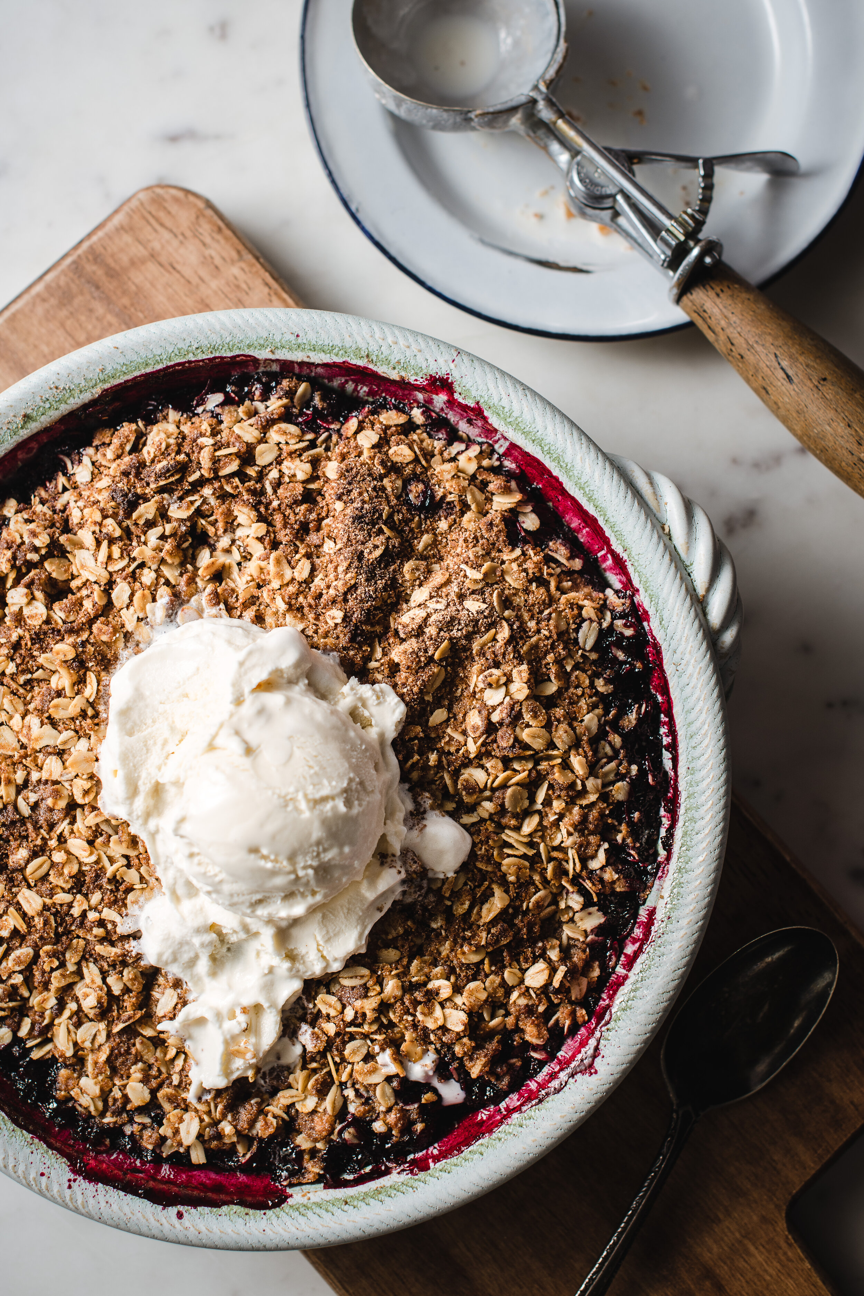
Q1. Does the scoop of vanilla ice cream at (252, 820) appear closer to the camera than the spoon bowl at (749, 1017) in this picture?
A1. Yep

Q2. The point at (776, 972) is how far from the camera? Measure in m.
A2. 0.362 m

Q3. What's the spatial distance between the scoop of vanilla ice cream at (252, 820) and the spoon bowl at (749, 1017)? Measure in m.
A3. 0.189 m

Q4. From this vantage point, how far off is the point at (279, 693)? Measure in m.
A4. 0.288 m

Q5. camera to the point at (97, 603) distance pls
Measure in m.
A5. 0.316 m

